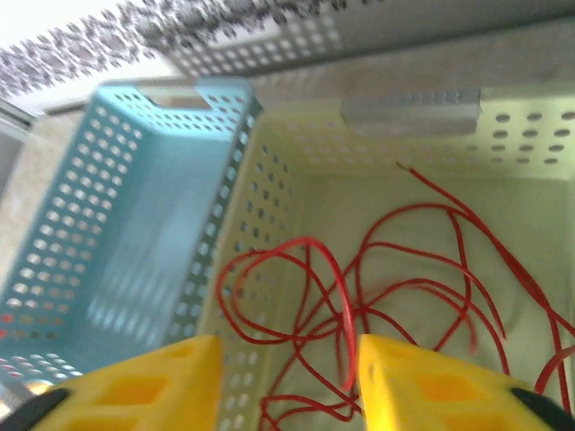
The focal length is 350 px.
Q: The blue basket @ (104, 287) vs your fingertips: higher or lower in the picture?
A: Higher.
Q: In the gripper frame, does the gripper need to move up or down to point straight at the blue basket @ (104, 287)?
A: Down.
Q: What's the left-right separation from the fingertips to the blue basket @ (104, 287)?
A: Left 19.9 cm.
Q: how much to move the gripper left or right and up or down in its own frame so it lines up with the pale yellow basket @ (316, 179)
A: Right 2.5 cm, down 2.8 cm.
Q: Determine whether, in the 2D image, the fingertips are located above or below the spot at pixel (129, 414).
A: Above.
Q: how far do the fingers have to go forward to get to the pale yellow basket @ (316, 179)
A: 21.7 cm.
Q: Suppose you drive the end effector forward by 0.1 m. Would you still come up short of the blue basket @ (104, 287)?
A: Yes.
